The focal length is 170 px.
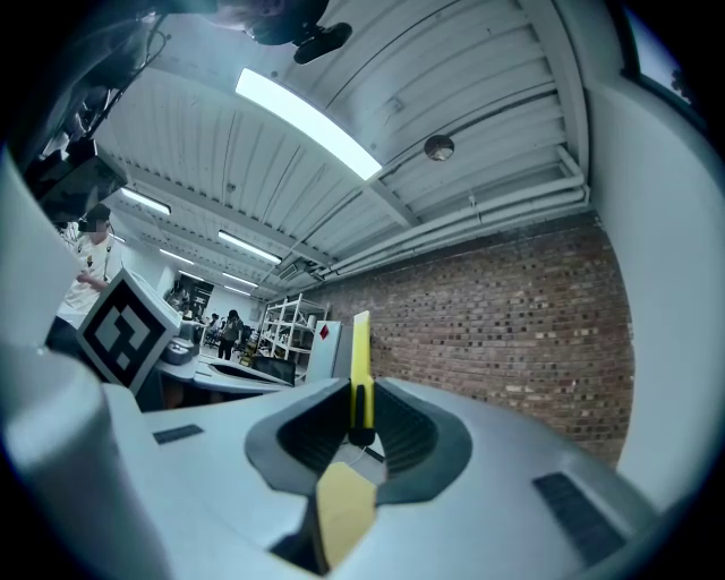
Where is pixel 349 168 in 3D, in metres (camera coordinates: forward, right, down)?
(1.124, -0.121, -0.942)

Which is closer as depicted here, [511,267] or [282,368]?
[511,267]

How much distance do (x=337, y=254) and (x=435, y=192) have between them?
6.677 ft

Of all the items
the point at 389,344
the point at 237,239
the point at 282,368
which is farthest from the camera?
the point at 237,239

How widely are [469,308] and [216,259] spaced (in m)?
5.605

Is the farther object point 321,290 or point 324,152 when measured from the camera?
point 321,290

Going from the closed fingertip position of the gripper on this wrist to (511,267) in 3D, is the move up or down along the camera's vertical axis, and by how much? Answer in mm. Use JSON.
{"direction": "up", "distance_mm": 276}

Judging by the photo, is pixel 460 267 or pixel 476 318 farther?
pixel 460 267

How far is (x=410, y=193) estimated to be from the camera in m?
1.617

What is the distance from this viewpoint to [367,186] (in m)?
1.428

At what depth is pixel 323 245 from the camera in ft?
9.459

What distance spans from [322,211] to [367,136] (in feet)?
3.770

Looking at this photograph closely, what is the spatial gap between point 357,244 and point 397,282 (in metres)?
0.987

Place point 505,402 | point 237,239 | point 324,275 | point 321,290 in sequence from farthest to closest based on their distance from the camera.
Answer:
1. point 321,290
2. point 324,275
3. point 237,239
4. point 505,402

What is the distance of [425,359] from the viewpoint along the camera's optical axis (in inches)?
62.37

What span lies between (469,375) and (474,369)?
6.3 centimetres

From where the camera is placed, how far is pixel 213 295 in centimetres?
425.1

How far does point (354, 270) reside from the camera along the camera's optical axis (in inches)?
106.54

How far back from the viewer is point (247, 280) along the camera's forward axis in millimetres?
4235

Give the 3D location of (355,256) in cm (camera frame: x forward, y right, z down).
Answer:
(234.1, -14.4, -50.5)

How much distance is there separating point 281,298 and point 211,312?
2.362 meters

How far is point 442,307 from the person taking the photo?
164.1cm

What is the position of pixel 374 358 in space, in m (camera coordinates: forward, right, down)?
(2.051, 0.110, 0.817)

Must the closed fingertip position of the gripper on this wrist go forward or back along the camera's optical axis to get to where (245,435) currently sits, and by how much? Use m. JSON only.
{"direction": "back", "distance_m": 0.052}

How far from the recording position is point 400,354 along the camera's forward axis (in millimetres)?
1814

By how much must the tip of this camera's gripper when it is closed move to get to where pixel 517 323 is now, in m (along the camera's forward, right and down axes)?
(0.988, 1.215, 0.190)

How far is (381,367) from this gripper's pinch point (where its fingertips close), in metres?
2.014
